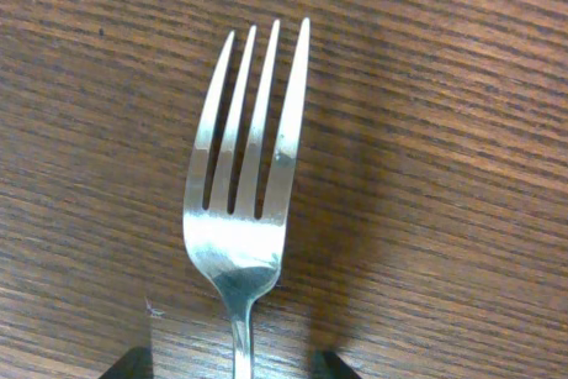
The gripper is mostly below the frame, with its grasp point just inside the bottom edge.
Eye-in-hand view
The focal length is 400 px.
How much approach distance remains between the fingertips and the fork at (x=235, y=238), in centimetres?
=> 0.9
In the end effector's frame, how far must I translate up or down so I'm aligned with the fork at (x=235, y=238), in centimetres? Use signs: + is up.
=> 3.0
